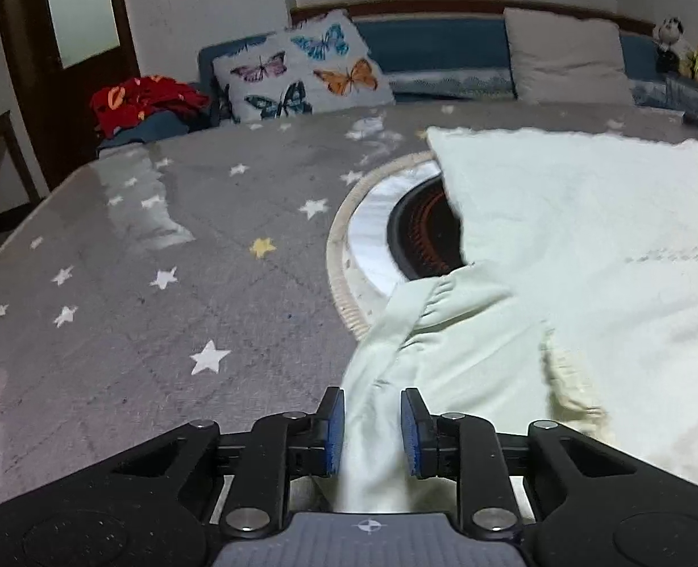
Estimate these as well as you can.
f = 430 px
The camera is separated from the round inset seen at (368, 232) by 31 cm.
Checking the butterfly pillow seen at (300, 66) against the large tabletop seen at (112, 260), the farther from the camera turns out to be the butterfly pillow.
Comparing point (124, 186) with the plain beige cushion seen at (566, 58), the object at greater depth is the plain beige cushion seen at (566, 58).
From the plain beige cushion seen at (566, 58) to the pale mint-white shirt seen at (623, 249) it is 171 cm.
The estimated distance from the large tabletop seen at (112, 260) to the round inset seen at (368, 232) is 22 cm.
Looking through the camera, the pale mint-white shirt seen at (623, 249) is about 26 cm away.
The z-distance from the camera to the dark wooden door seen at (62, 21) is 167 cm.
